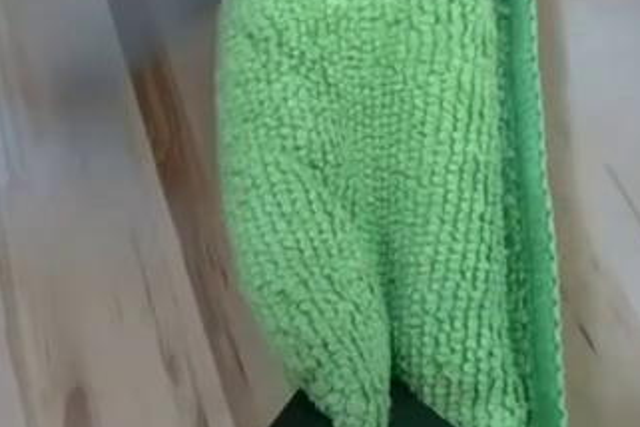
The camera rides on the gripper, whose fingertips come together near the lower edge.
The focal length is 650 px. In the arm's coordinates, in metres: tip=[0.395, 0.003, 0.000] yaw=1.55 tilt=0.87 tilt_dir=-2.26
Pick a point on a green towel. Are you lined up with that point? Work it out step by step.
Green towel: at (391, 218)
Spot straight below the gripper: (375, 410)
Gap right in the picture ≈ 0.006 m
Gap up in the picture ≈ 0.033 m
Picture right, in the arm's axes = (cos(yaw), sin(yaw)) = (cos(1.55), sin(1.55)) = (0.021, 1.000)
Picture up, in the arm's axes = (-sin(yaw), cos(yaw)) = (-1.000, 0.021)
Move = gap right × picture right + gap up × picture up = 0.006 × (0.021, 1.000) + 0.033 × (-1.000, 0.021) = (-0.033, 0.007) m
Target = tip + move = (0.395, 0.003) + (-0.033, 0.007) = (0.362, 0.010) m
Length of the move = √((-0.033)² + 0.007²) = 0.034 m
Lined up (within 0.02 m)? 0.034 ≥ 0.02, so no
